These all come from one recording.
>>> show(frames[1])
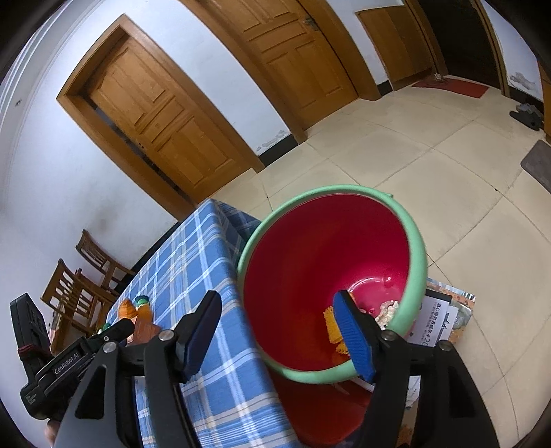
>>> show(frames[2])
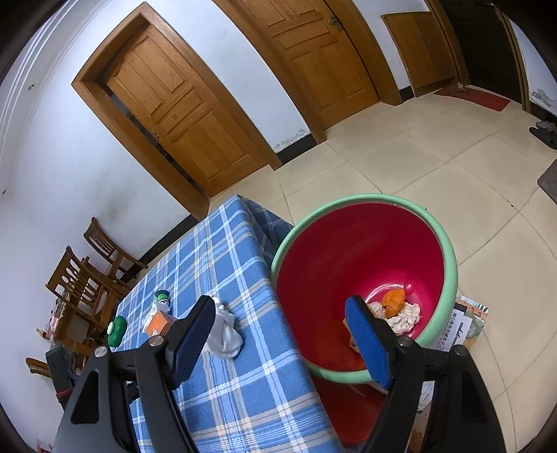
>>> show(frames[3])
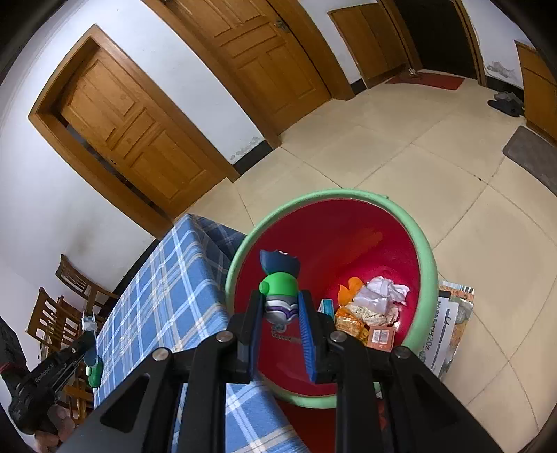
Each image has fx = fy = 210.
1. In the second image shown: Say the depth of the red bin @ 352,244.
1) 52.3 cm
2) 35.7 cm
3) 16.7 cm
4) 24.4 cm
2
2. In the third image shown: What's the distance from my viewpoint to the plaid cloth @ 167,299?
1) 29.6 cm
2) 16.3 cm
1
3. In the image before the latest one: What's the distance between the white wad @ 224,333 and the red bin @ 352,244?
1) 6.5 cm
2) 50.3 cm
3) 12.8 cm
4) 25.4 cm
4
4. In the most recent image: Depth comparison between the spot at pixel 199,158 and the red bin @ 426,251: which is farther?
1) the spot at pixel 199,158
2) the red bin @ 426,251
1
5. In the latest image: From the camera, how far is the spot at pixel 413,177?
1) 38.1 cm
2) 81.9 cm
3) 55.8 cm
2
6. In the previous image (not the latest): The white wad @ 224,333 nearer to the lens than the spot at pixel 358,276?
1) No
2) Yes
2
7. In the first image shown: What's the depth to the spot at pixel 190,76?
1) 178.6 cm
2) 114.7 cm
2
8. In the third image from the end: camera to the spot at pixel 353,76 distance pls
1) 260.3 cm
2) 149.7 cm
2
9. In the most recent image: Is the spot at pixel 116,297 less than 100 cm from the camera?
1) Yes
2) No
2
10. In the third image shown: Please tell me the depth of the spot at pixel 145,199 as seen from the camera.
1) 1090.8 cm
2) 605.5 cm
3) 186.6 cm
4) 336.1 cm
3
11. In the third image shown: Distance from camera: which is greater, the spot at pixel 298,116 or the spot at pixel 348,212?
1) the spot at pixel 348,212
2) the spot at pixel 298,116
2
